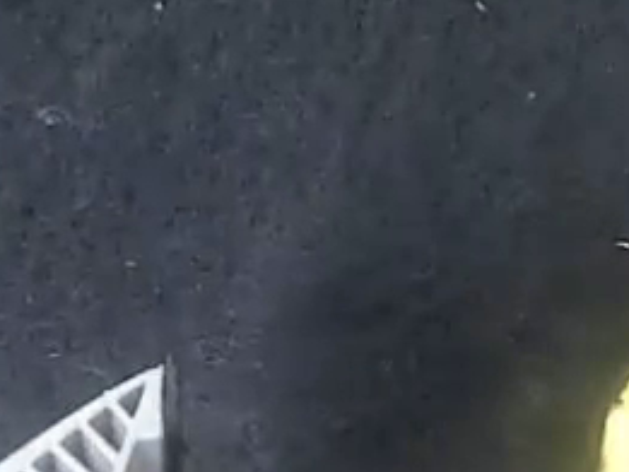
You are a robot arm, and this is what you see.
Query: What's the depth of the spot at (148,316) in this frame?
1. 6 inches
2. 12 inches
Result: 1
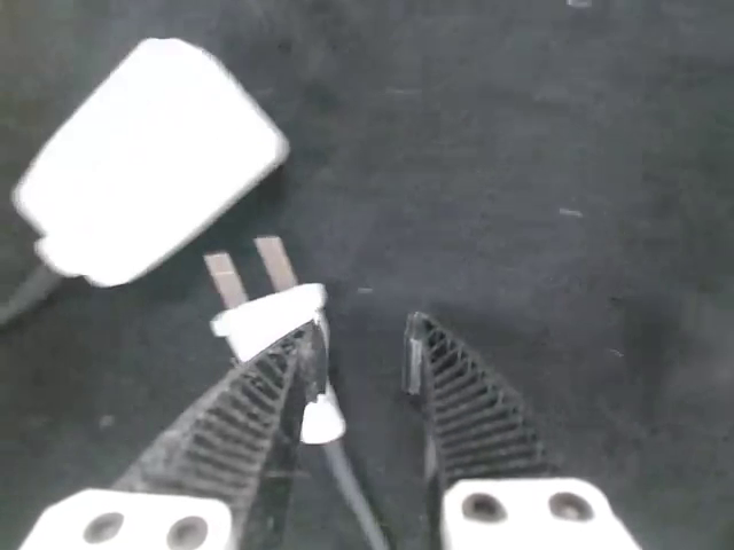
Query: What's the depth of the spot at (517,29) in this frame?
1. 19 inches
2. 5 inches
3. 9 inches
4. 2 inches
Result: 2
